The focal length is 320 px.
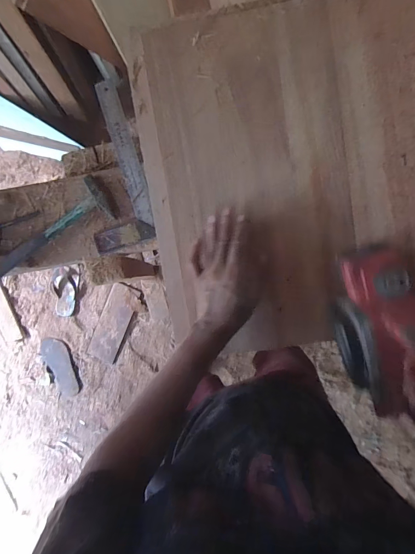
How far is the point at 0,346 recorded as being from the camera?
131.2 cm

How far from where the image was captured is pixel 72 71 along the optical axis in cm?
106.0

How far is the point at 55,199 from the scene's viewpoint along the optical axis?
1.967 ft

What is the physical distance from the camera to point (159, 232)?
53.4cm

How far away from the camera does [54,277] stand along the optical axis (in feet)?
4.238

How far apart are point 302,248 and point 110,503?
1.390 feet

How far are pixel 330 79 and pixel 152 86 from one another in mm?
271

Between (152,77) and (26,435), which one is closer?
(152,77)

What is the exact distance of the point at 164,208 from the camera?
1.709 ft

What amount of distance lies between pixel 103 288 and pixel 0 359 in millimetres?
517

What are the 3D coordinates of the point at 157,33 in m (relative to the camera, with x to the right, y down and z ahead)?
(-0.075, -0.365, 0.475)

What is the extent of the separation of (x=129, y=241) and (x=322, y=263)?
0.340 meters

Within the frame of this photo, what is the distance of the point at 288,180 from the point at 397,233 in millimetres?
186

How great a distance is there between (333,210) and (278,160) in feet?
0.377

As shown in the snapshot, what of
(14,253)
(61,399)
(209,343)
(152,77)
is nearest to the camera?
(209,343)

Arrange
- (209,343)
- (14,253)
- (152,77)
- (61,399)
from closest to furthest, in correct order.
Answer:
1. (209,343)
2. (152,77)
3. (14,253)
4. (61,399)

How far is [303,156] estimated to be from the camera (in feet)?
1.598

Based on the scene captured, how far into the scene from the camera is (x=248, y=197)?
19.72 inches

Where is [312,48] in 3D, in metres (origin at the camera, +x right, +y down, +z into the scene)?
(0.156, -0.338, 0.468)

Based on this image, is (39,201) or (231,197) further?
(39,201)

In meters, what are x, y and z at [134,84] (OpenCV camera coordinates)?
(-0.117, -0.308, 0.507)

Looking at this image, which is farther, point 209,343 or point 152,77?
point 152,77

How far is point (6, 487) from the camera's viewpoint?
1.358 meters
